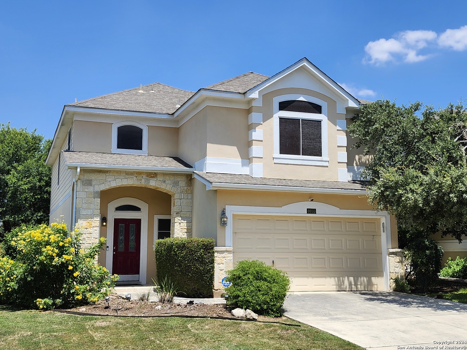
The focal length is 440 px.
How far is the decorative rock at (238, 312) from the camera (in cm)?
907.0
